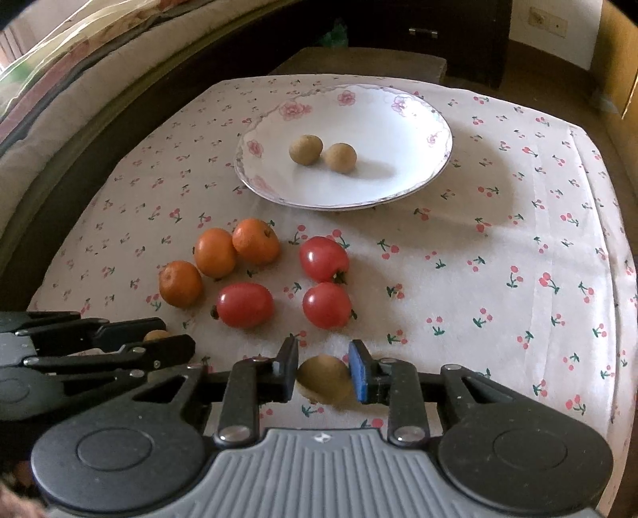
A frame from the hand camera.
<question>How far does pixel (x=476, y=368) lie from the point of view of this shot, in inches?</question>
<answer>6.1</answer>
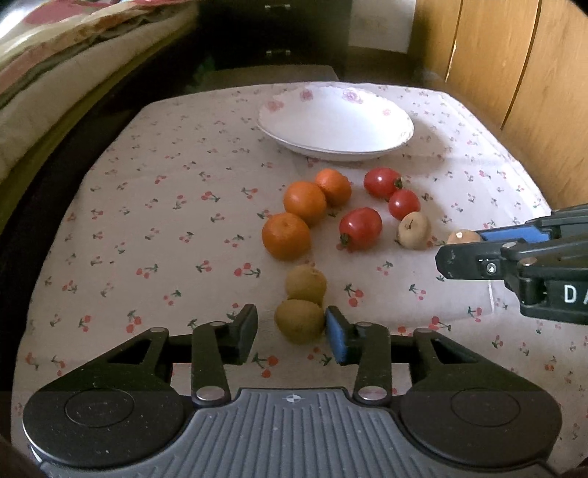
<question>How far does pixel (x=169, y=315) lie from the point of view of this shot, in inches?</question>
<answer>6.8</answer>
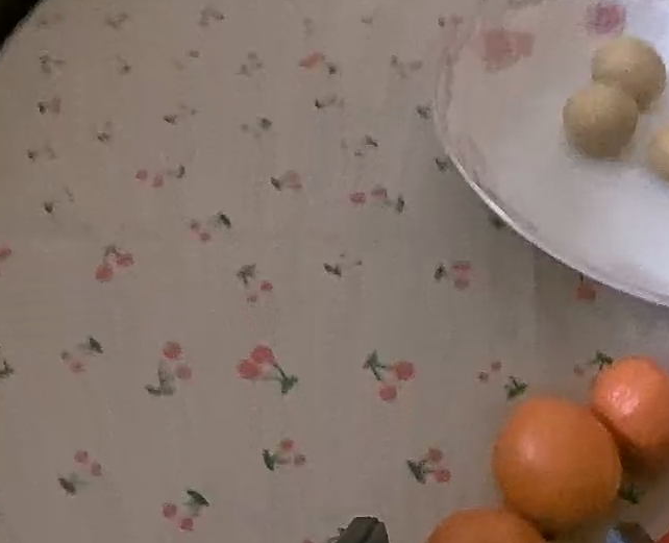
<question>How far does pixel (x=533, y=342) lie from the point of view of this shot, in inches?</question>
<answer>9.2</answer>
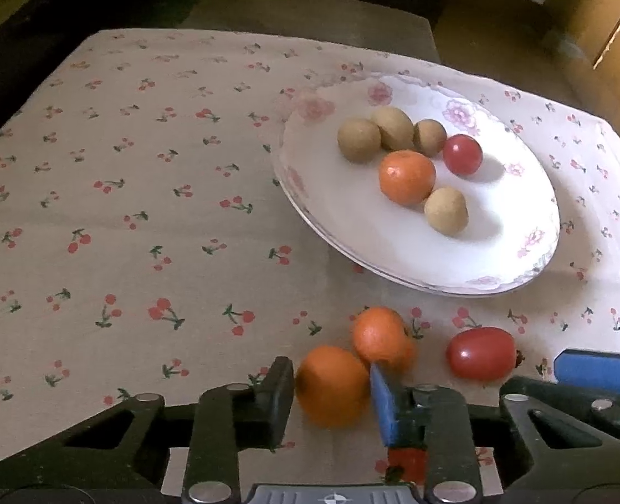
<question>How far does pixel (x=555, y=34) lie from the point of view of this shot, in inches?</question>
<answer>40.8</answer>
